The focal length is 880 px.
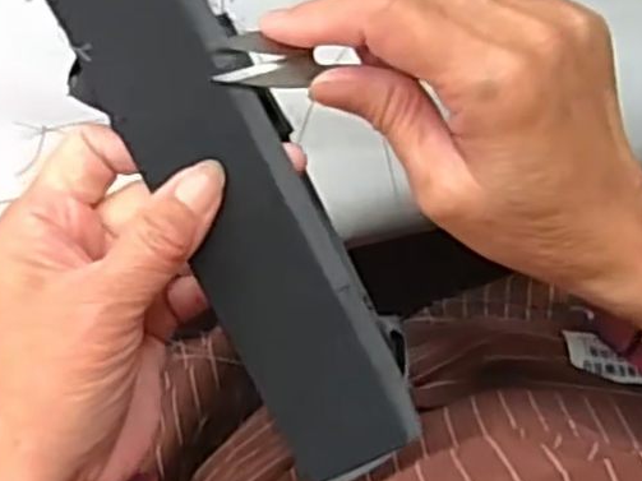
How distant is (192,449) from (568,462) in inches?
9.63

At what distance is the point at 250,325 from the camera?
0.29m

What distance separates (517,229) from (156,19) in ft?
0.43

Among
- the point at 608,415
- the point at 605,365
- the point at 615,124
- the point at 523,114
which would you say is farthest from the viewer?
the point at 605,365

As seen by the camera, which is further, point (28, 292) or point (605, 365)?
point (605, 365)

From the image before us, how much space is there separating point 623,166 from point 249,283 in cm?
12.6

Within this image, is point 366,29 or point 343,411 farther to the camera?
point 343,411

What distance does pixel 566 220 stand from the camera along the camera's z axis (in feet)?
0.85

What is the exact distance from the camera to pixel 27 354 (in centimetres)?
26.2

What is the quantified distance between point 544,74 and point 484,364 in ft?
0.54

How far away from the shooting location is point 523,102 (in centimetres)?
24.4

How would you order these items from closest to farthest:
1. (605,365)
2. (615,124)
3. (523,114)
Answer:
(523,114) < (615,124) < (605,365)

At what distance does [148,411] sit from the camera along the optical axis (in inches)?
11.69

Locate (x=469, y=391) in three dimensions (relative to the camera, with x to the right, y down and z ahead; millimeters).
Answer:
(62, 63, 365)

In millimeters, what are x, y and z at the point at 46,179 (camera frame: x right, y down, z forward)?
(-88, -20, 287)

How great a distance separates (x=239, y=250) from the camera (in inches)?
11.43

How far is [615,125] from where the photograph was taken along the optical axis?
277 mm

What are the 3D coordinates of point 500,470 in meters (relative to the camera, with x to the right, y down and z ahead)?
(0.049, 0.062, 0.236)

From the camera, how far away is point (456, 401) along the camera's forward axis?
0.36m

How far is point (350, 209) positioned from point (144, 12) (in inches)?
5.98

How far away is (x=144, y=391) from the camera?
0.30 meters

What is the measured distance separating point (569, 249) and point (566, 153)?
3.1 centimetres

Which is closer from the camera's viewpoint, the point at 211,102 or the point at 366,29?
the point at 366,29
